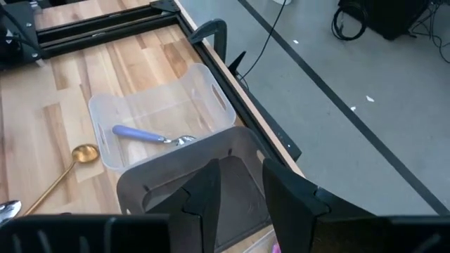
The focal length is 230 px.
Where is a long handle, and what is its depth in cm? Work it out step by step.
Position in the image: (124, 131)
Endpoints: (113, 128), (164, 141)
Size in the image = sqrt((164 - 113)^2 + (141 - 128)^2) = 53 px
Actual size: about 9.3 cm
Distance from the camera = focal length * actual size / size in the image = 230 * 9.3 / 53 = 40.4 cm
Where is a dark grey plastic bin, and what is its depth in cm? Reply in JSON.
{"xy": [149, 182], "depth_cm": 34.1}
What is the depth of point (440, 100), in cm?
165.0
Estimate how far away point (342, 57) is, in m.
1.803
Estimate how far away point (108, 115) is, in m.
0.424
